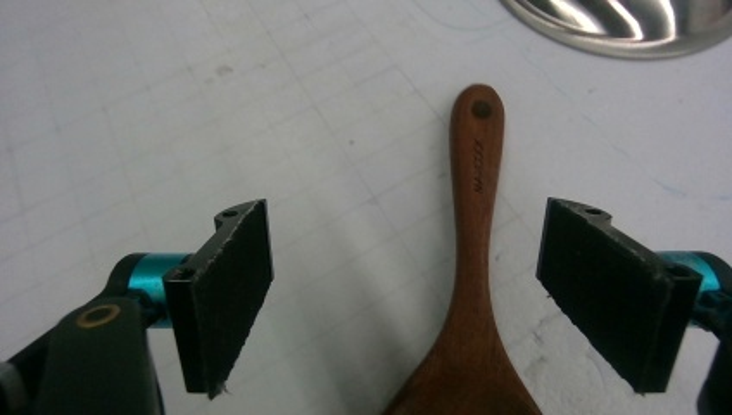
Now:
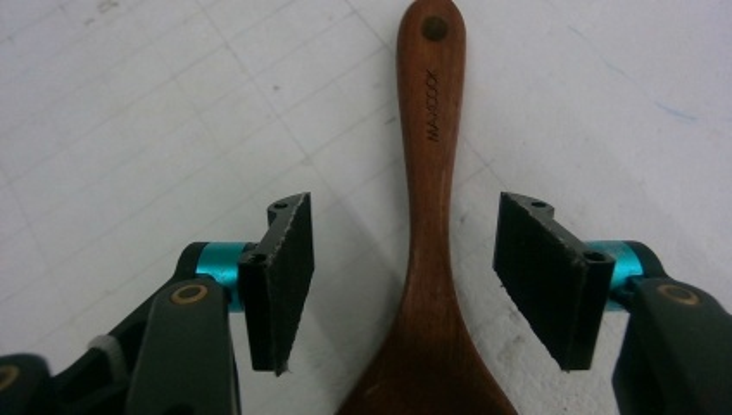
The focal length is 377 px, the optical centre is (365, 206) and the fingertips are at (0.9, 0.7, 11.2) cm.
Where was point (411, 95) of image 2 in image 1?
[462, 156]
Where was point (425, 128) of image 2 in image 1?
[472, 182]
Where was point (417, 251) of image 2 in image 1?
[463, 275]
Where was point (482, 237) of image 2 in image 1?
[512, 273]
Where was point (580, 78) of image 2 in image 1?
[593, 155]
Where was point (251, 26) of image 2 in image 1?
[334, 95]
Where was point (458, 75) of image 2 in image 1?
[498, 145]
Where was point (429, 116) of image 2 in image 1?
[475, 173]
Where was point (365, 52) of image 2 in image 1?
[423, 122]
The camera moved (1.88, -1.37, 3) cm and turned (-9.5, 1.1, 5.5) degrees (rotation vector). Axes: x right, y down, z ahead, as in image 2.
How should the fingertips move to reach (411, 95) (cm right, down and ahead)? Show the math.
In image 1: (462, 156)
Lens distortion: small
Corrected for the turn = (462, 156) rotated by (9.5, -1.1, -5.5) degrees = (449, 82)
Disparity in x = 449 - 411 = 38 px
Pixels from centre = 449 - 365 = 84 px
Depth = (focal length * move right - pixels from centre * move ahead) / disparity = (377 * 1.88 - 84 * 3) / 38 = (708.76 - 252) / 38 = 456.76 / 38 = 12.0 cm
Right of the camera = (x - centre x) * depth / focal length = (411 - 365) * 12.0 / 377 = 1.5 cm
Down from the camera = (y - centre y) * depth / focal length = (95 - 206) * 12.0 / 377 = -3.5 cm
Offset = (right, down, depth) - fingertips = (1.5, -3.5, 12.0) - (0.9, 0.7, 11.2) = (0.6, -4.2, 0.8) cm
If I closed now, would that point be between the fingertips? no
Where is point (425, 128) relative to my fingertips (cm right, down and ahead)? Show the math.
In image 1: (472, 182)
Lens distortion: small
Corrected for the turn = (472, 182) rotated by (9.5, -1.1, -5.5) degrees = (461, 108)
Disparity in x = 461 - 425 = 36 px
Pixels from centre = 461 - 365 = 96 px
Depth = (focal length * move right - pixels from centre * move ahead) / disparity = (377 * 1.88 - 96 * 3) / 36 = (708.76 - 288) / 36 = 420.76 / 36 = 11.7 cm
Right of the camera = (x - centre x) * depth / focal length = (425 - 365) * 11.7 / 377 = 1.9 cm
Down from the camera = (y - centre y) * depth / focal length = (128 - 206) * 11.7 / 377 = -2.4 cm
Offset = (right, down, depth) - fingertips = (1.9, -2.4, 11.7) - (0.9, 0.7, 11.2) = (1.0, -3.1, 0.5) cm
If I closed now, would that point be between the fingertips? no
